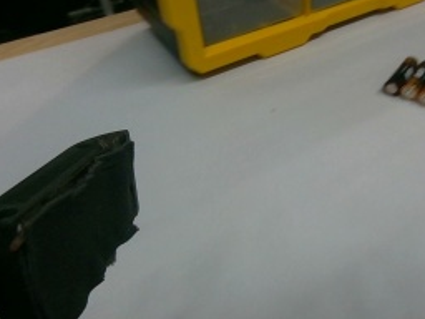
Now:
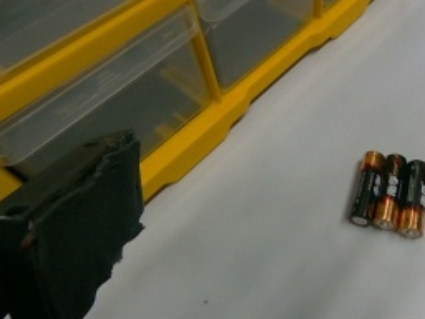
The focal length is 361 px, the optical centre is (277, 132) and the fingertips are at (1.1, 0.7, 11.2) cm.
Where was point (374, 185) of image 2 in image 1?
[405, 71]
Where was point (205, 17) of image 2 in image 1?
out of view
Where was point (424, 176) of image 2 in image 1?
out of view
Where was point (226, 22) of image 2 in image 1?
out of view
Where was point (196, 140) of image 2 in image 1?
[285, 32]
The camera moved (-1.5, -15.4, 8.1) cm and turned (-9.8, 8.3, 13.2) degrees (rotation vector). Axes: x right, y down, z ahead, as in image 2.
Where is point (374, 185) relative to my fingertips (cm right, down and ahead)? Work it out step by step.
Match in image 1: (405, 71)
Lens distortion: small
Corrected for the turn = (405, 71) rotated by (9.8, -8.3, -13.2) degrees = (329, -14)
Disparity in y = -14 - 185 = -199 px
Pixels from centre = -14 - 132 = -146 px
Depth = (focal length · move down - pixels from centre · move ahead) / disparity = (361 · (-15.4) - (-146) · 8.1) / (-199) = (-5559.4 - (-1182.6)) / (-199) = -4376.8 / (-199) = 22.0 cm
Right of the camera = (x - centre x) · depth / focal length = (374 - 277) · 22.0 / 361 = 5.9 cm
Down from the camera = (y - centre y) · depth / focal length = (185 - 132) · 22.0 / 361 = 3.2 cm
Offset = (right, down, depth) - fingertips = (5.9, 3.2, 22.0) - (1.1, 0.7, 11.2) = (4.8, 2.5, 10.8) cm
Would the fingertips close on that exact spot? no
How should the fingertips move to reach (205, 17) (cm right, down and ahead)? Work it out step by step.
Match in image 1: out of view, so can't triangulate
Depth by eye ≈ 20.0 cm
Right of the camera = (x - centre x) · depth / focal length = (205 - 277) · 20.0 / 361 = -4.0 cm
Down from the camera = (y - centre y) · depth / focal length = (17 - 132) · 20.0 / 361 = -6.4 cm
Offset = (right, down, depth) - fingertips = (-4.0, -6.4, 20.0) - (1.1, 0.7, 11.2) = (-5.1, -7.1, 8.8) cm
Would the fingertips close on that exact spot? no
